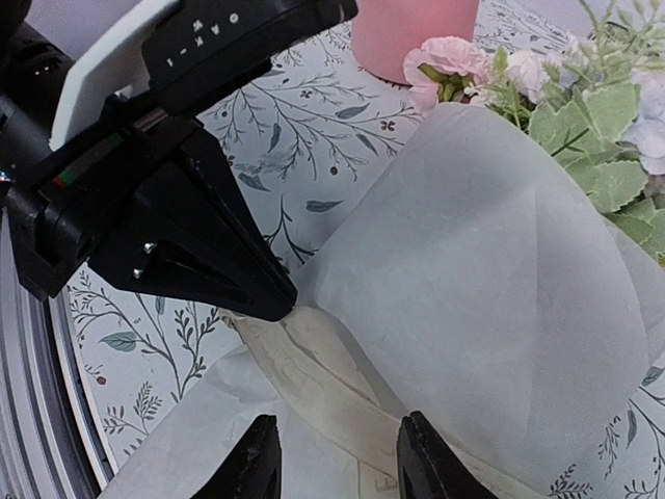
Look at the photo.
The pink vase at (389, 26) lies at roughly 26.1 centimeters from the camera.
To be in line with the paper at (502, 314), the fingertips should slide 6.8 centimeters right.
In the wrist camera image, the vertical offset of the pink vase at (389, 26) from the gripper's pointing line is 14.7 centimeters up.
Along the gripper's pointing direction, the paper at (502, 314) lies ahead of the fingertips by 4.6 centimeters.
In the wrist view, the vertical jog that puts the tool tip in line with the paper at (502, 314) is 0.6 centimeters up.
Compared with the jaws, the pink vase at (389, 26) is off to the right.
